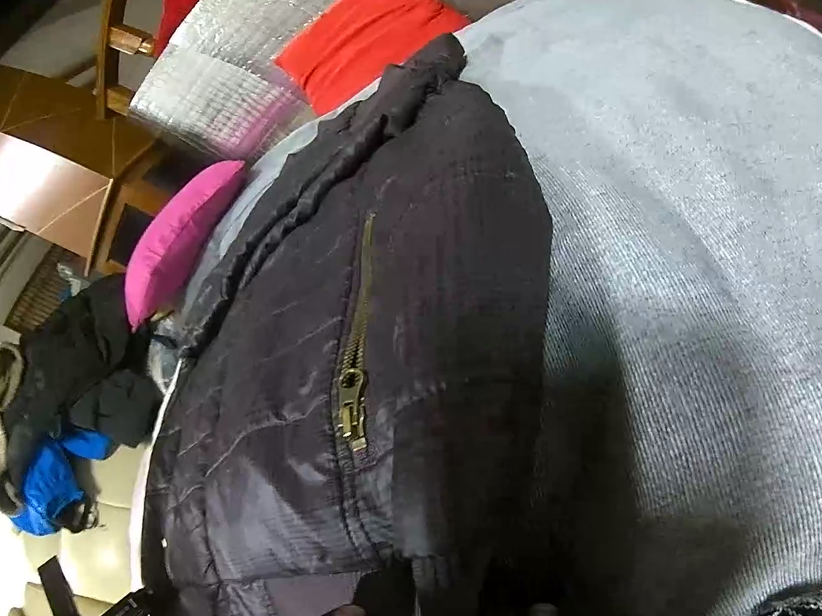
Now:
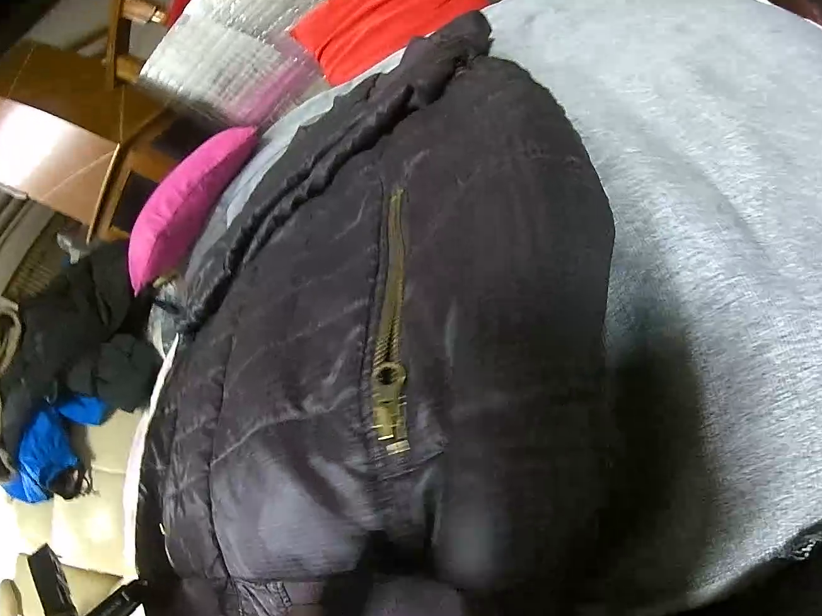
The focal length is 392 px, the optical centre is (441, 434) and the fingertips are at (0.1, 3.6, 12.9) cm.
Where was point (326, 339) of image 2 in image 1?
[304, 353]
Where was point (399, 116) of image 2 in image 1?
[376, 144]
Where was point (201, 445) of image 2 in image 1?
[198, 459]
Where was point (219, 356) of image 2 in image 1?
[217, 376]
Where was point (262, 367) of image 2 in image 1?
[249, 382]
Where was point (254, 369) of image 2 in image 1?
[243, 385]
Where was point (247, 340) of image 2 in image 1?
[239, 359]
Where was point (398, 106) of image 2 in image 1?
[375, 134]
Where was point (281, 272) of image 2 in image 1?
[270, 295]
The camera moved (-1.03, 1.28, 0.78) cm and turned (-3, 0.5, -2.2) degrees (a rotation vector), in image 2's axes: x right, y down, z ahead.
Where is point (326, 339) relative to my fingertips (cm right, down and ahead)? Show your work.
In image 1: (304, 353)
Lens distortion: too large to triangulate
Depth by eye ≈ 16.2 cm
Right of the camera ≈ -5.0 cm
Down from the camera ≈ -4.1 cm
From the fingertips = (right, down, depth) - fingertips = (-5.0, -4.1, 16.2) - (0.1, 3.6, 12.9) = (-5.1, -7.7, 3.3) cm
Would closing now pinch that exact spot? no
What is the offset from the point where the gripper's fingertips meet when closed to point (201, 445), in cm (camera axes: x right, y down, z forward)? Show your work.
In image 1: (198, 459)
Lens distortion: too large to triangulate
Depth by eye ≈ 23.8 cm
Right of the camera ≈ -16.9 cm
Down from the camera ≈ 0.8 cm
From the fingertips = (right, down, depth) - fingertips = (-16.9, 0.8, 23.8) - (0.1, 3.6, 12.9) = (-17.0, -2.8, 10.9) cm
Would closing now pinch that exact spot? no
